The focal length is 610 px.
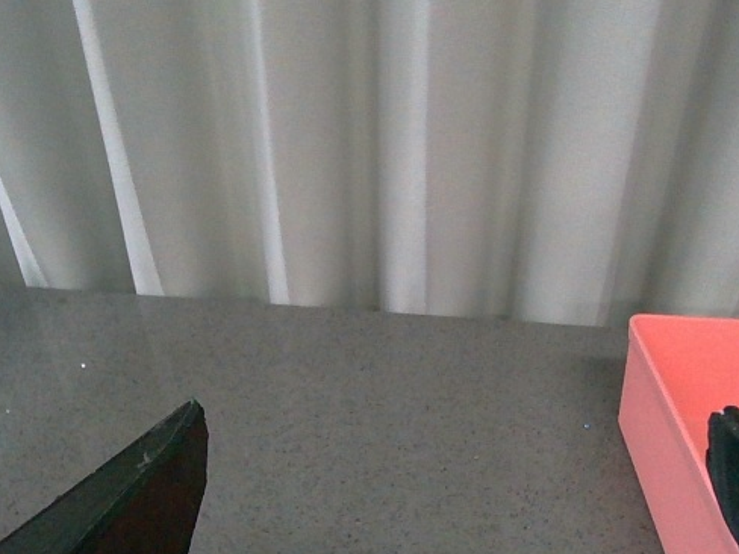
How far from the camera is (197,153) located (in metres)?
0.672

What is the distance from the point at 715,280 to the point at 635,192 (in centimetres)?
12.9

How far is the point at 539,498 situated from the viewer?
446mm

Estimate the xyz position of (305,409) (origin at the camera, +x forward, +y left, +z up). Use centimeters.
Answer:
(54.8, 5.8, -12.0)

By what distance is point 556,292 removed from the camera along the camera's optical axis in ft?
2.156

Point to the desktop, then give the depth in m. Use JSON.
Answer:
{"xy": [397, 447], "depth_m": 0.501}

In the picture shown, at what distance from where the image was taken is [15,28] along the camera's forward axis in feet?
2.033

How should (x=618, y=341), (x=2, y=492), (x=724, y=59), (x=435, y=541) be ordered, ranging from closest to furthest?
(x=435, y=541) < (x=2, y=492) < (x=724, y=59) < (x=618, y=341)

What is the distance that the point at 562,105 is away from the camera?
56.2 cm

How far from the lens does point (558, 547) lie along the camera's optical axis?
1.342 feet

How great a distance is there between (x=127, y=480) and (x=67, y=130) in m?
0.707

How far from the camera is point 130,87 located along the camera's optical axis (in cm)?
61.0

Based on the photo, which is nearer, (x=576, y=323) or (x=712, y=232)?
(x=712, y=232)

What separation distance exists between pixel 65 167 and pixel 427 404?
0.494 meters

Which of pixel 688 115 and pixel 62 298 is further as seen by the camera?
pixel 62 298

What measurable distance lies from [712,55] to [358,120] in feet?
1.124

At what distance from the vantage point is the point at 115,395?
57.4 cm

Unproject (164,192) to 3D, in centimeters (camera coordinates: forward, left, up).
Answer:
(67.9, 22.7, 9.3)
